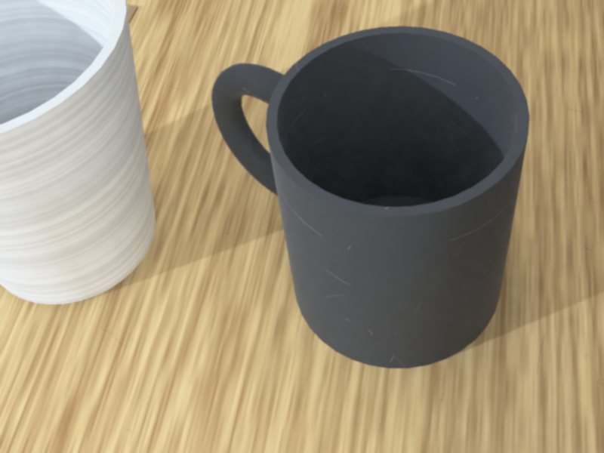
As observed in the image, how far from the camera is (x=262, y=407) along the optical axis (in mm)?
271

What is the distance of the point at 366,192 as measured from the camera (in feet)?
1.01

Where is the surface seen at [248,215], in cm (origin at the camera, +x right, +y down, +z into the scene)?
(-2.0, -0.4, 31.7)

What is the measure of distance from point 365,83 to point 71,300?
125 millimetres

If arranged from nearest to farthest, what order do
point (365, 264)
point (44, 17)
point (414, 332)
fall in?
point (365, 264), point (414, 332), point (44, 17)

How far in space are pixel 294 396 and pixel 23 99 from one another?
14.2cm

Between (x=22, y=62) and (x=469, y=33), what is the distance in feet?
0.60

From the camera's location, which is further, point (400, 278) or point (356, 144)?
point (356, 144)

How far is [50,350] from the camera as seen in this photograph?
0.29 meters

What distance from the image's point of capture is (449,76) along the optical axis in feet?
0.84

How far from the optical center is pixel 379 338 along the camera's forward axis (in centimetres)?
26.1

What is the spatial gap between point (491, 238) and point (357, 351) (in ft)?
0.20

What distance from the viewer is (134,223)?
11.39 inches

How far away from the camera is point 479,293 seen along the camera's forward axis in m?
0.25

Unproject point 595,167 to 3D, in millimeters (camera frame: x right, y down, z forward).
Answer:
(107, -21, 316)

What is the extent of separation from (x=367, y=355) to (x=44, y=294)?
0.364ft

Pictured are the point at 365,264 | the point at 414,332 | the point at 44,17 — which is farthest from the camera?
the point at 44,17

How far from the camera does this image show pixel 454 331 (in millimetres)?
263

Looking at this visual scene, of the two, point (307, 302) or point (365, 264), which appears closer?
point (365, 264)

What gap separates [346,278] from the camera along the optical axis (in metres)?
0.24

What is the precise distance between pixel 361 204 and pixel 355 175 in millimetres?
85

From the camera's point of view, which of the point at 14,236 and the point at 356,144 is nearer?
the point at 14,236

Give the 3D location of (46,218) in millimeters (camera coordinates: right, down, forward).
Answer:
(-75, -2, 253)
